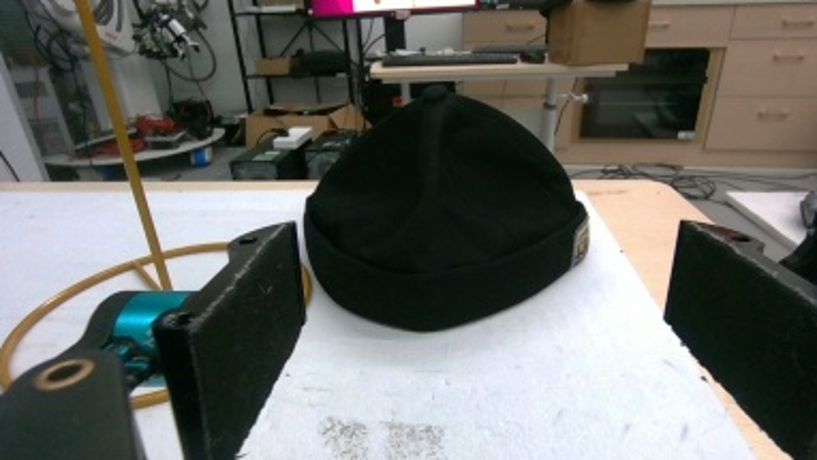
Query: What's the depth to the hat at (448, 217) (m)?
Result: 0.273 meters.
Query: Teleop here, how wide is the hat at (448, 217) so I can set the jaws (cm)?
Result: 17.2 centimeters.
